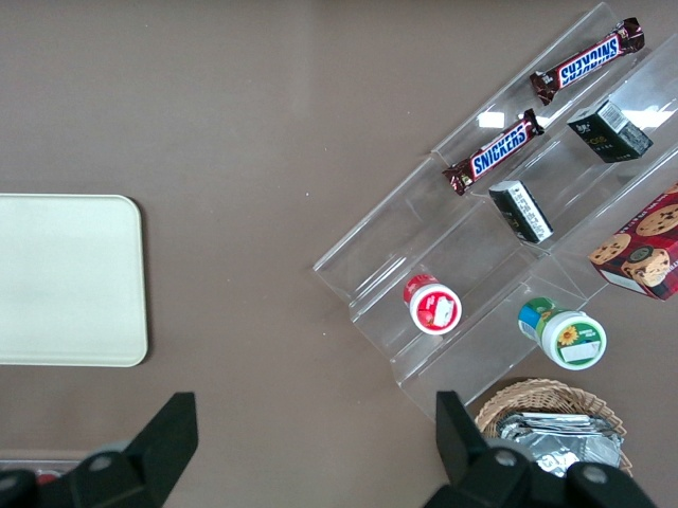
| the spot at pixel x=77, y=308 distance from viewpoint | 63.0 cm |
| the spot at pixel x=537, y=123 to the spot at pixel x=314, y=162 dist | 28.8 cm |
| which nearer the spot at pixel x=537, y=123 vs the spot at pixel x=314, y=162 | The spot at pixel x=537, y=123 |
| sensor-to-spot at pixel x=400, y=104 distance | 57.9 cm |
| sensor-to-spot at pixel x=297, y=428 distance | 65.1 cm |
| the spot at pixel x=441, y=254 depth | 60.0 cm |
